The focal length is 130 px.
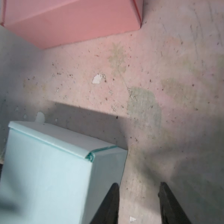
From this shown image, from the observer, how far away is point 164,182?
3.66 inches

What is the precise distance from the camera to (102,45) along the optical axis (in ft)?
0.49

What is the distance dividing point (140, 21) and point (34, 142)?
14.2cm

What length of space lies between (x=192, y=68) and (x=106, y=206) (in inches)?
4.52

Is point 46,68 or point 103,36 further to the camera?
point 46,68

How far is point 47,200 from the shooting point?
0.11 metres

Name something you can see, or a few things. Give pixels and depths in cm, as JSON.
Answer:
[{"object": "pink closed box", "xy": [71, 17], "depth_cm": 13.4}]

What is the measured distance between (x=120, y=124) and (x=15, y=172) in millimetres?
104

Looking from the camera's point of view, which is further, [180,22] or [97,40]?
[97,40]

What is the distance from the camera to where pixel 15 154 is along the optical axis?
138 mm

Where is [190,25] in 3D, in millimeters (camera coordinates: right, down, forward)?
(69, -72, 103)

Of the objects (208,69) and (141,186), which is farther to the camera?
(141,186)

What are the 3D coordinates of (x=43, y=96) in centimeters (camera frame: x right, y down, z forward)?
(-8.9, -1.9, 19.5)

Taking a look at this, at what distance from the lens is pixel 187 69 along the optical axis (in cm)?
10.0

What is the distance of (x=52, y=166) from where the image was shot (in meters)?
0.11

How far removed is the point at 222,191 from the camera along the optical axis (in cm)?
7.9

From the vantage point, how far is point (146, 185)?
0.359 feet

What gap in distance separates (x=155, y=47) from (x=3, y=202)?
201 millimetres
